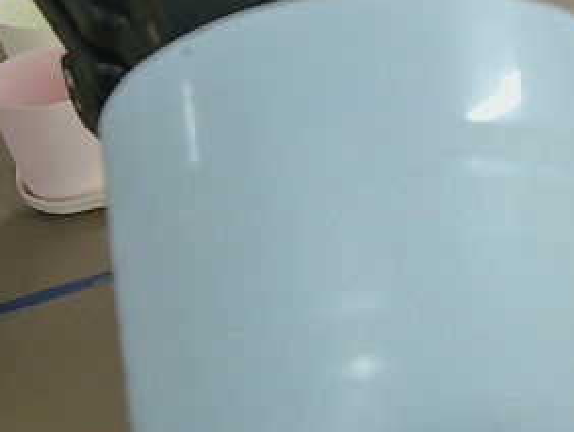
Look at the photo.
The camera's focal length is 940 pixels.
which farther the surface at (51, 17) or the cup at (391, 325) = the surface at (51, 17)
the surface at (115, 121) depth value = 14.7 cm
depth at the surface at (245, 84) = 12.9 cm
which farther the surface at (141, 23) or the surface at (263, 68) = the surface at (141, 23)
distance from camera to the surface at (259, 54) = 12.8 cm
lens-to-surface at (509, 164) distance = 12.7 cm
